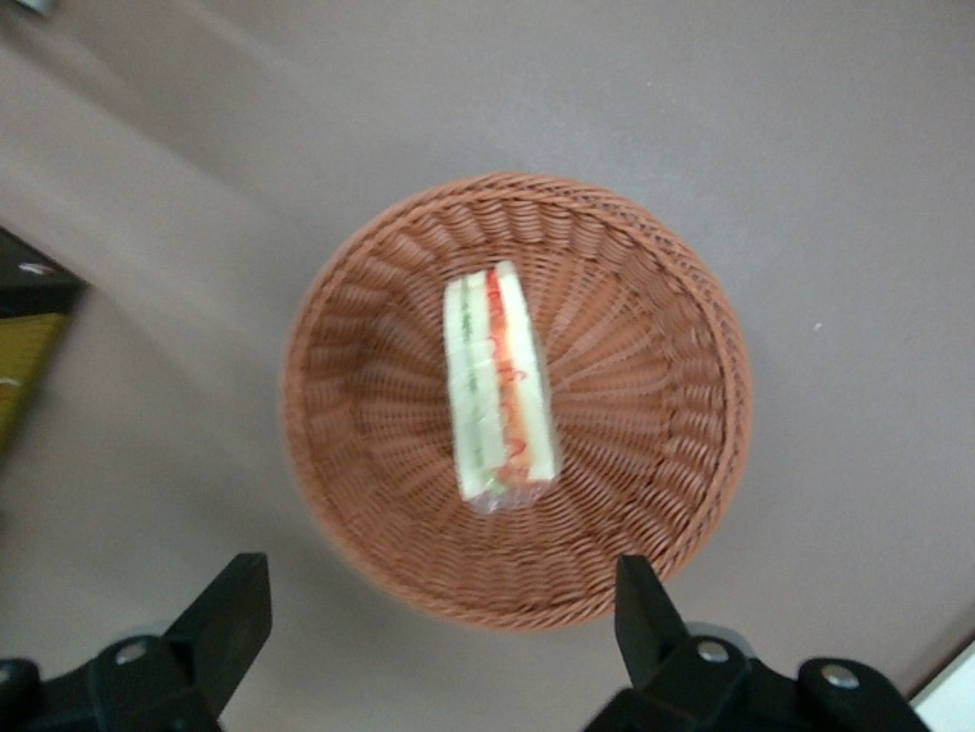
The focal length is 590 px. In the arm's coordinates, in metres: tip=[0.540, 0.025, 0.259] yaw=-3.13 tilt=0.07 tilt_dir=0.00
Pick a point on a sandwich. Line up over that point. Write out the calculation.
Sandwich: at (495, 394)
Where the gripper would land: (485, 429)
Error right in the image ≈ 0.004 m
Error up in the image ≈ 0.016 m
Image right, in the arm's axes = (cos(yaw), sin(yaw)) = (cos(-3.13), sin(-3.13)) = (-1.000, -0.012)
Image up, in the arm's axes = (-sin(yaw), cos(yaw)) = (0.012, -1.000)
Move = error right * image right + error up * image up = 0.004 * (-1.000, -0.012) + 0.016 * (0.012, -1.000) = (-0.004, -0.016) m
New position = tip + move = (0.540, 0.025) + (-0.004, -0.016) = (0.536, 0.009) m
Distance to move = sqrt((-0.004)^2 + (-0.016)^2) = 0.016 m
Lined up to begin with (within 0.02 m)? 0.016 < 0.02, so yes
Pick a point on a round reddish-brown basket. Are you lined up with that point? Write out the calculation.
Round reddish-brown basket: at (640, 292)
Where the gripper would land: (485, 429)
Error right in the image ≈ 0.096 m
Error up in the image ≈ 0.067 m
Image right, in the arm's axes = (cos(yaw), sin(yaw)) = (cos(-3.13), sin(-3.13)) = (-1.000, -0.012)
Image up, in the arm's axes = (-sin(yaw), cos(yaw)) = (0.012, -1.000)
Move = error right * image right + error up * image up = 0.096 * (-1.000, -0.012) + 0.067 * (0.012, -1.000) = (-0.095, -0.068) m
New position = tip + move = (0.540, 0.025) + (-0.095, -0.068) = (0.445, -0.043) m
Distance to move = sqrt((-0.095)^2 + (-0.068)^2) = 0.117 m
Lined up (within 0.02 m)? 0.117 >= 0.02, so no
